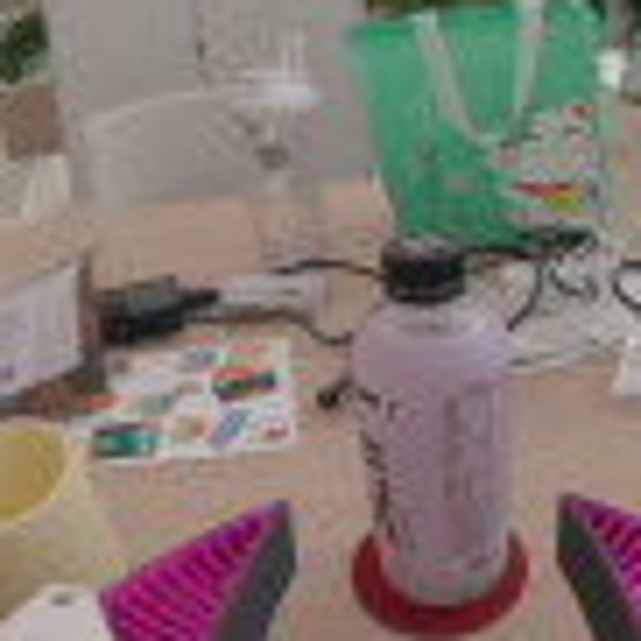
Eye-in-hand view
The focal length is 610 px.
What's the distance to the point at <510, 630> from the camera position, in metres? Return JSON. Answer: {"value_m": 0.251}
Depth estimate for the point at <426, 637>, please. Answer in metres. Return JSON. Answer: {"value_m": 0.257}
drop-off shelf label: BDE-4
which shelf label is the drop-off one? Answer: the drop-off shelf label is BDE-4.
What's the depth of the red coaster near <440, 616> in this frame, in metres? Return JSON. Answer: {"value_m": 0.266}
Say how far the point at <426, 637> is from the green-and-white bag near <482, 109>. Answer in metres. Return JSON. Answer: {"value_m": 0.494}
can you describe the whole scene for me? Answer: a pale purple bottle with a black cap stands on a red coaster on a light wooden table, with pink and dark grey gripper fingers on either side. around it are a pale yellow cup, a sheet of colourful stickers, some black cables and a clear bottle with a white lid. a green bag with a white cat on it stands at the back, and there's a white chair behind the table.
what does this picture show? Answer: a cluttered light wood table with a pale purple bottle on a red coaster between two pink and dark grey gripper fingers.
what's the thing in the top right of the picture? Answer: it's a green bag with white handles and a lucky cat picture on it.
